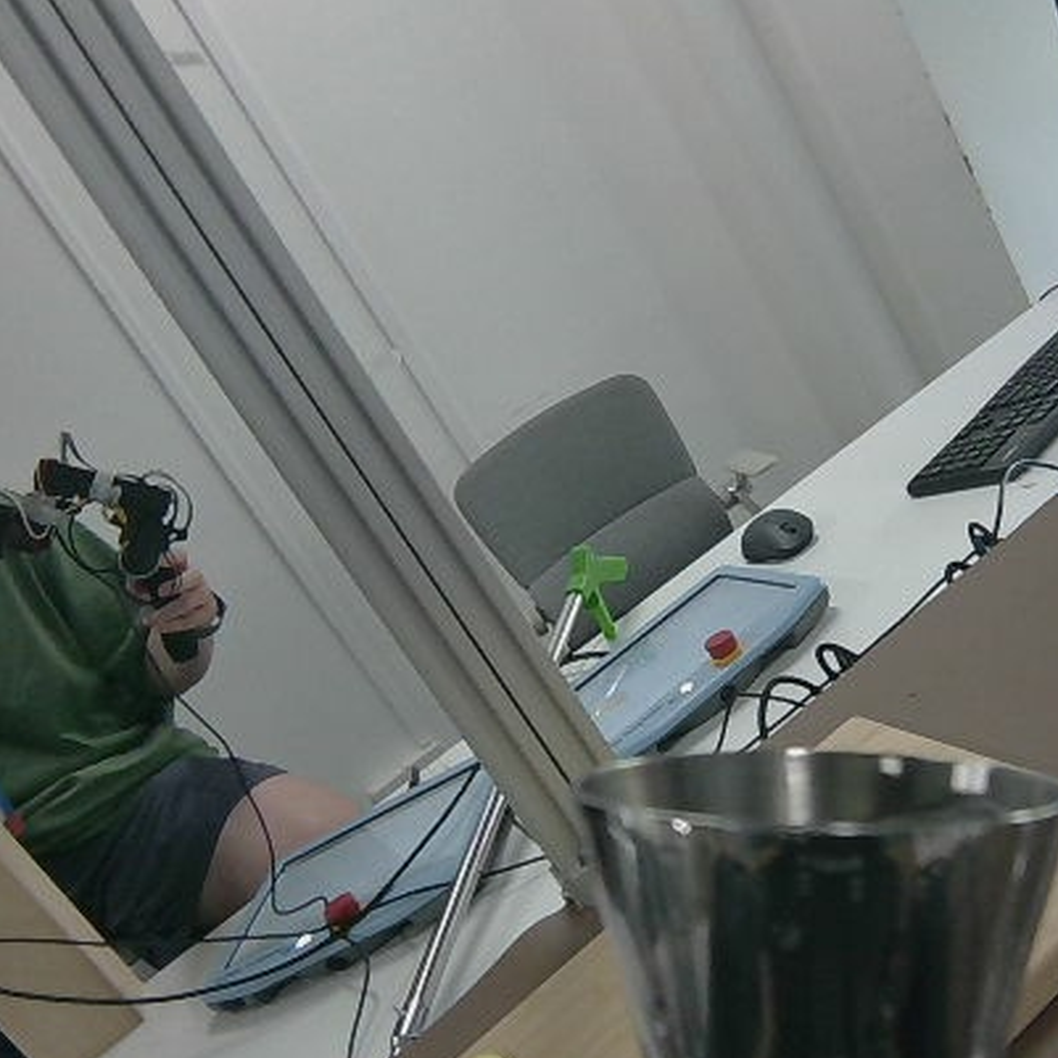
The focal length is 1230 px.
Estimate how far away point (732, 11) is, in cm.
253.8
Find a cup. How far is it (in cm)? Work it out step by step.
Location: (824, 914)
Edges: (623, 973), (1022, 973)
Size in the image = 1022 - 623 = 399 px
Real size ~ 5.9 cm
Depth = focal length * real size / size in the image = 1230 * 5.9 / 399 = 18.2 cm
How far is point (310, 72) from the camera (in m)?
2.42
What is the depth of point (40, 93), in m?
0.56
